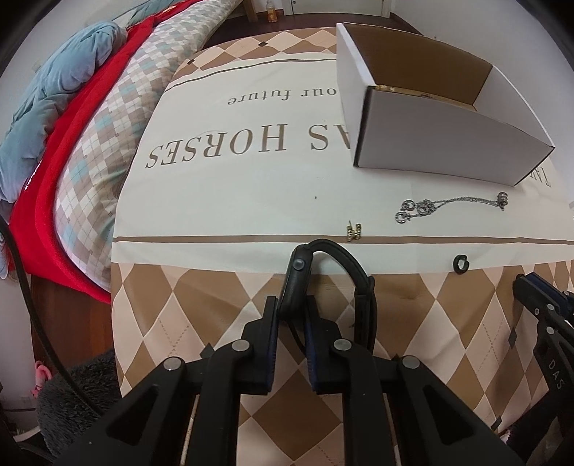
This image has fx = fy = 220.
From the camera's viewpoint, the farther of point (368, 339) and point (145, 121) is point (145, 121).
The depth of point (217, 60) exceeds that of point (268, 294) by 10.7cm.
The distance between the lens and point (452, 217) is 13.1cm.
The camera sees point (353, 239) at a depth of 13.7cm.
